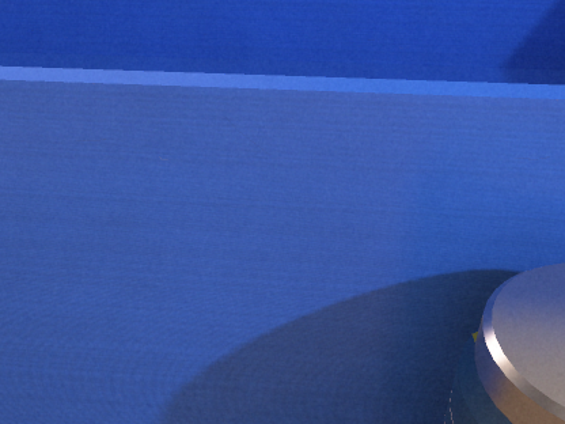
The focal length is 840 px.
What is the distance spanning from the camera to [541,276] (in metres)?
0.244

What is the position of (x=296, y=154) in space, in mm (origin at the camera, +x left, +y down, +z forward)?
(-4, -17, 251)

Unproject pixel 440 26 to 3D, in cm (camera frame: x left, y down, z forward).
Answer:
(-11.5, -13.7, 64.2)

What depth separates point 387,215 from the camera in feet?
0.863

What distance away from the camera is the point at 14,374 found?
305 millimetres

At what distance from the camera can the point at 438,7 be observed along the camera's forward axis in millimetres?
633

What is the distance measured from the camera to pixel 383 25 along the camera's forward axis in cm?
64.1

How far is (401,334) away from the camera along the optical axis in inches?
11.45

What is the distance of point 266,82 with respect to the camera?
0.242m

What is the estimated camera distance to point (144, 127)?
0.246 metres

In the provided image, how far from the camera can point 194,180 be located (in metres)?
0.256
